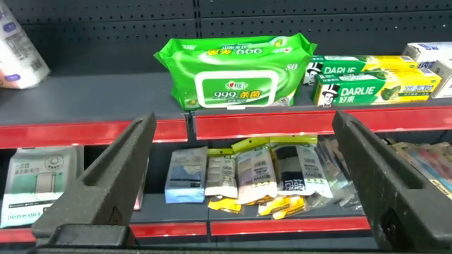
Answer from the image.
Compute the real length of the green wet-wipe pack. Give it in inches. Just the number.
7
What distance separates the green wet-wipe pack from the camera? Give it in inches. Just the number.
12
How wide does the green wet-wipe pack measure? Give it in inches. Just the number.
4
